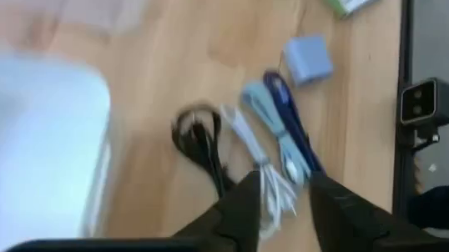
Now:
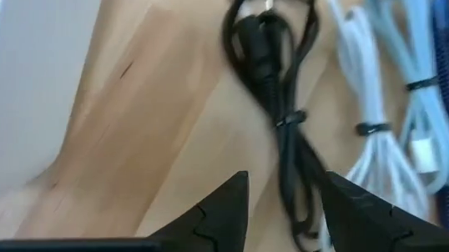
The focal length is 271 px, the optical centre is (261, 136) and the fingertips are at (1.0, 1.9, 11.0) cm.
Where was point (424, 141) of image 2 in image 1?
[291, 163]
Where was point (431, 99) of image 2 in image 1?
[288, 141]
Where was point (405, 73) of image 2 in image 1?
[272, 131]
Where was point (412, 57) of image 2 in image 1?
[272, 123]
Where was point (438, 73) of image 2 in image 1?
[286, 127]
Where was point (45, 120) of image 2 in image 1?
[94, 207]
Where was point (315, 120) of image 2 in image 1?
[232, 169]
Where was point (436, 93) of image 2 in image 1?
[289, 137]
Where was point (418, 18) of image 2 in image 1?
[268, 105]
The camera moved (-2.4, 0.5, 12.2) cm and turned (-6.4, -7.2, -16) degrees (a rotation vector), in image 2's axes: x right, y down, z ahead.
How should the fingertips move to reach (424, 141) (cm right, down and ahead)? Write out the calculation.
In image 1: (291, 163)
Lens distortion: small
With the camera's turn undone = (291, 163) rotated by (6.4, 7.2, 16) degrees = (321, 145)
Parallax in x = 321 − 424 = -103 px
Pixels from centre = 321 − 261 = 60 px
Depth = (focal length × move right − pixels from centre × move ahead) / parallax = (271 × (-2.4) − 60 × 12.2) / (-103) = (-650.4 − 732) / (-103) = -1382.4 / (-103) = 13.4 cm
Right of the camera = (x − centre x) × depth / focal length = (424 − 261) × 13.4 / 271 = 8.1 cm
Down from the camera = (y − centre y) × depth / focal length = (141 − 136) × 13.4 / 271 = 0.2 cm
Offset = (right, down, depth) − fingertips = (8.1, 0.2, 13.4) − (1.0, 1.9, 11.0) = (7.1, -1.7, 2.4) cm
Between the fingers? no
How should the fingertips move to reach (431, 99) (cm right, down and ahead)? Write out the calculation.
In image 1: (288, 141)
Lens distortion: small
With the camera's turn undone = (288, 141) rotated by (6.4, 7.2, 16) degrees = (324, 123)
Parallax in x = 324 − 431 = -107 px
Pixels from centre = 324 − 261 = 63 px
Depth = (focal length × move right − pixels from centre × move ahead) / parallax = (271 × (-2.4) − 63 × 12.2) / (-107) = (-650.4 − 768.6) / (-107) = -1419 / (-107) = 13.3 cm
Right of the camera = (x − centre x) × depth / focal length = (431 − 261) × 13.3 / 271 = 8.3 cm
Down from the camera = (y − centre y) × depth / focal length = (99 − 136) × 13.3 / 271 = -1.8 cm
Offset = (right, down, depth) − fingertips = (8.3, -1.8, 13.3) − (1.0, 1.9, 11.0) = (7.3, -3.7, 2.3) cm
Between the fingers? no
